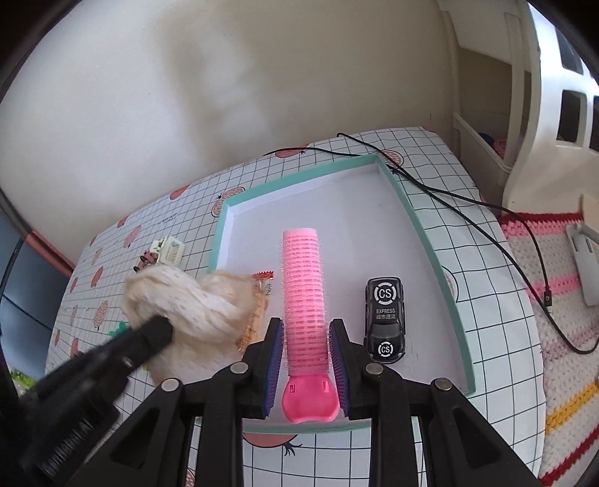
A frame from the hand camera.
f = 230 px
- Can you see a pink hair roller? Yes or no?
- Yes
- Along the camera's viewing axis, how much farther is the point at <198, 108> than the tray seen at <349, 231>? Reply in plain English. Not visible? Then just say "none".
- It's 5.1 in deeper.
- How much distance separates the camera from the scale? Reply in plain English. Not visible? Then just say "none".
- none
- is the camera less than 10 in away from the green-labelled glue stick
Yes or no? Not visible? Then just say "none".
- none
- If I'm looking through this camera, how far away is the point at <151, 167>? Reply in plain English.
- Estimated at 19.4 in.
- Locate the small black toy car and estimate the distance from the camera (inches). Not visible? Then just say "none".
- <385, 318>, 6.3 in
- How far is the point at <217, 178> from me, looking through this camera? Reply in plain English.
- 17.0 in from the camera.
